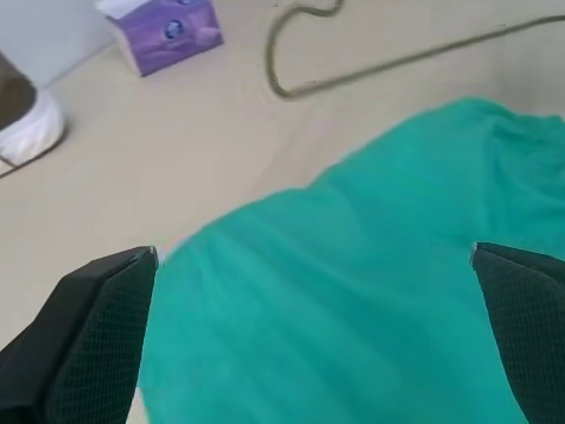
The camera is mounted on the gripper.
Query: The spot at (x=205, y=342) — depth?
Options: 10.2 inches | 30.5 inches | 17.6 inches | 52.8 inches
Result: 10.2 inches
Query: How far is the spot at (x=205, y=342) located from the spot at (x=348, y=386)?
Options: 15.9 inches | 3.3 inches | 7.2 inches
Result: 3.3 inches
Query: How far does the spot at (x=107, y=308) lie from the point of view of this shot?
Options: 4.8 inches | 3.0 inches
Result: 3.0 inches
